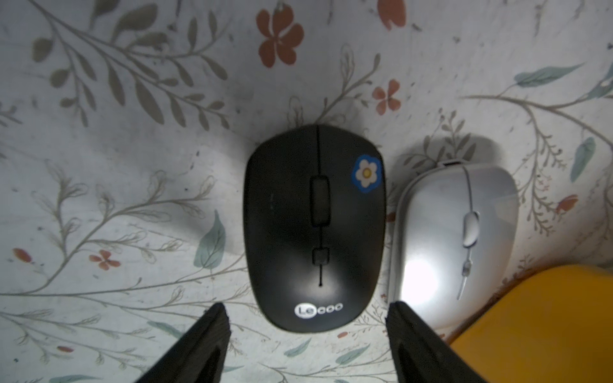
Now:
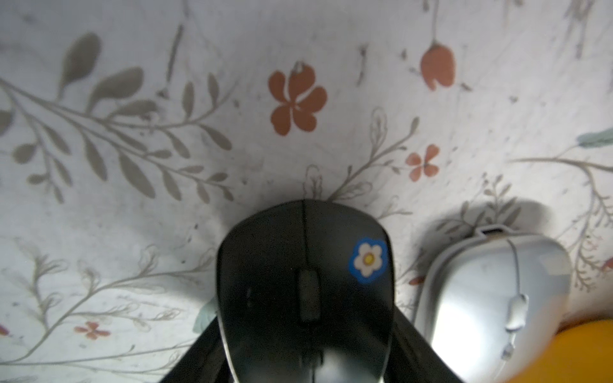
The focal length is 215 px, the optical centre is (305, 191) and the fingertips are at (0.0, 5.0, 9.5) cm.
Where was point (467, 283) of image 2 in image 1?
[427, 202]
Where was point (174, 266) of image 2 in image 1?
[178, 193]
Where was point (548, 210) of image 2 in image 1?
[500, 148]
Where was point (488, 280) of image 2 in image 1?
[445, 198]
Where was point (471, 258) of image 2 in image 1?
[430, 181]
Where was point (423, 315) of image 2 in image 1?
[395, 252]
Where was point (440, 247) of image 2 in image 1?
[408, 181]
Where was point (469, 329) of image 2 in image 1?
[431, 246]
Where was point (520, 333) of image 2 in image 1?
[476, 250]
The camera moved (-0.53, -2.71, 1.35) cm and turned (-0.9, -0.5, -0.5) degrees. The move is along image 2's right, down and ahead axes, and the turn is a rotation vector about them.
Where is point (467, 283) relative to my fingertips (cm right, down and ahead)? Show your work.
In image 1: (427, 202)
Lens distortion: small
Without the rotation = (427, 202) rotated by (0.9, 0.5, 0.5) degrees = (429, 200)
Disparity in y = 200 − 283 = -83 px
Pixels from centre = 200 − 191 = 9 px
Depth = (focal length × move down − pixels from centre × move ahead) / disparity = (215 × (-2.71) − 9 × 1.35) / (-83) = (-582.65 − 12.15) / (-83) = -594.8 / (-83) = 7.2 cm
Right of the camera ≈ 5.4 cm
Down from the camera ≈ 2.9 cm
From the fingertips = (right, down, depth) − fingertips = (5.4, 2.9, 7.2) − (0.0, 5.0, 9.5) = (5.4, -2.1, -2.3) cm
Would the fingertips close on that exact spot? no
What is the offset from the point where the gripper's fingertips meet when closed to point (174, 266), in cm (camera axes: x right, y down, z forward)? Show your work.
In image 1: (178, 193)
Lens distortion: small
Without the rotation = (178, 193) rotated by (0.9, 0.5, 0.5) degrees = (181, 189)
Disparity in y = 189 − 266 = -77 px
Pixels from centre = 189 − 191 = -2 px
Depth = (focal length × move down − pixels from centre × move ahead) / disparity = (215 × (-2.71) − (-2) × 1.35) / (-77) = (-582.65 − (-2.7)) / (-77) = -579.95 / (-77) = 7.5 cm
Right of the camera = (x − centre x) × depth / focal length = (174 − 305) × 7.5 / 215 = -4.6 cm
Down from the camera = (y − centre y) × depth / focal length = (266 − 191) × 7.5 / 215 = 2.6 cm
From the fingertips = (right, down, depth) − fingertips = (-4.6, 2.6, 7.5) − (0.0, 5.0, 9.5) = (-4.6, -2.4, -2.0) cm
Would the fingertips close on that exact spot? no
